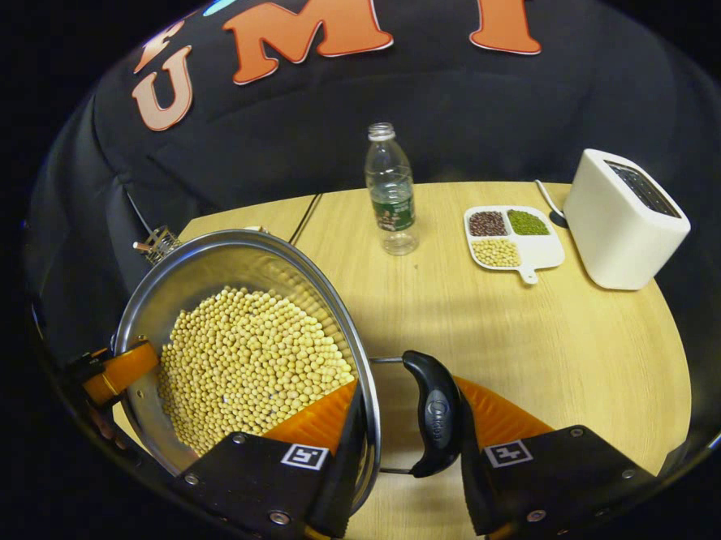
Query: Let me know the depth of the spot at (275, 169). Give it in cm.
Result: 66.2
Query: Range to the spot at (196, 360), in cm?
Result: 18.9
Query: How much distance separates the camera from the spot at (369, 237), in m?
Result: 0.480
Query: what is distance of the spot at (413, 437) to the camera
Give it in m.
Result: 0.234
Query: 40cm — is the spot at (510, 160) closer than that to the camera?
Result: No.
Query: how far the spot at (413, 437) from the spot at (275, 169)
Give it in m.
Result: 0.732
